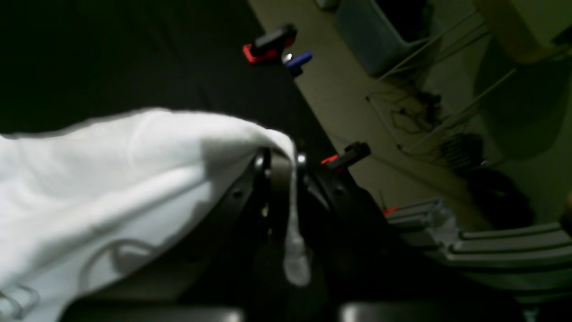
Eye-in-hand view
Query: the depth at pixel (x=115, y=57), in cm?
Result: Depth: 31.7cm.
Query: Which is nearer to the camera, would you say: pixel (x=232, y=33) or pixel (x=17, y=75)?
Result: Looks like pixel (x=17, y=75).
Query: the depth at pixel (x=98, y=29), in cm?
Result: About 31.8cm from the camera.
Query: Is pixel (x=206, y=29) nearer than 50cm to the camera or not?
Result: Yep
Query: How do pixel (x=294, y=112) and pixel (x=73, y=118) compare, which is closer to the camera?
Result: pixel (x=73, y=118)
